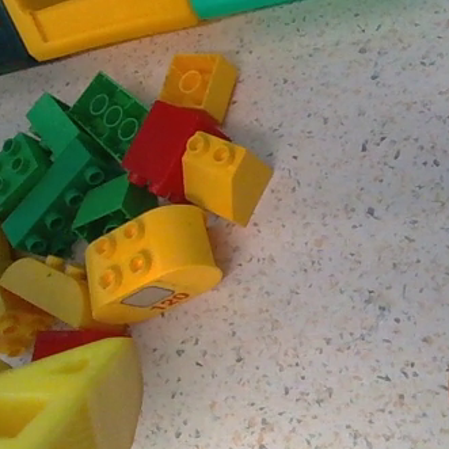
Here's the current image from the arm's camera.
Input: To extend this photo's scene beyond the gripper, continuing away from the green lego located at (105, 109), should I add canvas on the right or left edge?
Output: right
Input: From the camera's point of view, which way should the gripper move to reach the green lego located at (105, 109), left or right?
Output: left
